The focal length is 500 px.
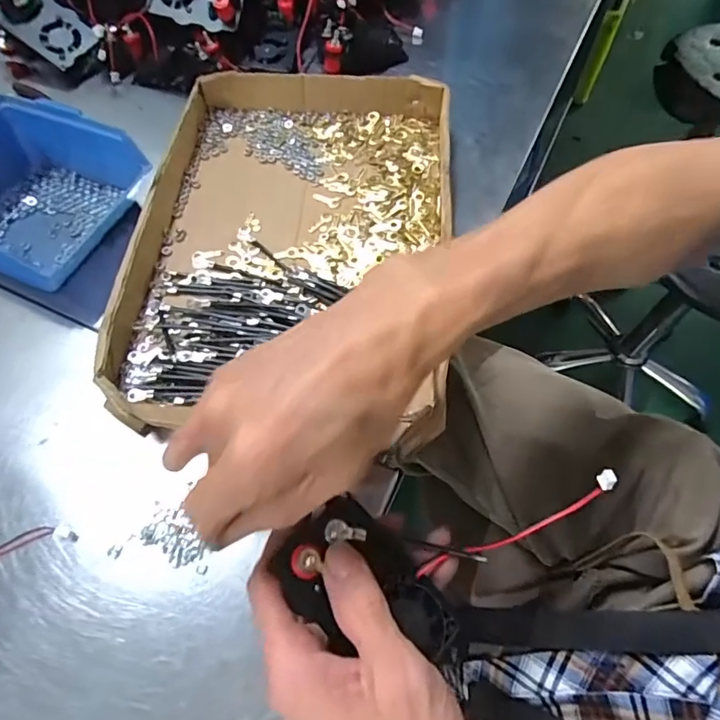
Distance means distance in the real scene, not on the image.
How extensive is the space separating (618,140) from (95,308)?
70.92 inches

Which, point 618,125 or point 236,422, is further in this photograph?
point 618,125

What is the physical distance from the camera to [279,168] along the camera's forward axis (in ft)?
1.421

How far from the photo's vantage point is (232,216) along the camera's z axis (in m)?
0.407

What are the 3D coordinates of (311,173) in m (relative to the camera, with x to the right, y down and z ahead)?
(-0.042, -0.161, 0.432)

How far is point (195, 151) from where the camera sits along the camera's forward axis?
1.441 ft

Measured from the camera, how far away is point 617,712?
336 millimetres

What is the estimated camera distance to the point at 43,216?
1.330ft

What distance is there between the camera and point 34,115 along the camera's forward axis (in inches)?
15.16

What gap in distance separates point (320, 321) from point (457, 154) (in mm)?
290

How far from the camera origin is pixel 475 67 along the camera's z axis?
507 mm

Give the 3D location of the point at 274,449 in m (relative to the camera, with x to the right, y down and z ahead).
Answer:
(-0.032, 0.033, 0.185)

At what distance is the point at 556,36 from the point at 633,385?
0.807 meters

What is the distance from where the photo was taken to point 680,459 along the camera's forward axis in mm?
384

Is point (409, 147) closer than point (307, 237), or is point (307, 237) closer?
point (307, 237)

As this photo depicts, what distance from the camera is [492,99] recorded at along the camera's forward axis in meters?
0.478

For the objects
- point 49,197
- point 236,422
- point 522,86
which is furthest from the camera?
point 522,86

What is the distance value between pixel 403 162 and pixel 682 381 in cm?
96.6

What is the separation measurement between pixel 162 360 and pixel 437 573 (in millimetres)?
216

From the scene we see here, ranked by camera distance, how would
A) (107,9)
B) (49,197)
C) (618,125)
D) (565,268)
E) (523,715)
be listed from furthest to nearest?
(618,125)
(107,9)
(49,197)
(523,715)
(565,268)

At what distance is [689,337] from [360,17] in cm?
93.6

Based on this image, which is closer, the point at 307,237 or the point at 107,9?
the point at 307,237

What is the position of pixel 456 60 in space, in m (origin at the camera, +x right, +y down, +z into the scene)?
(0.099, -0.308, 0.515)
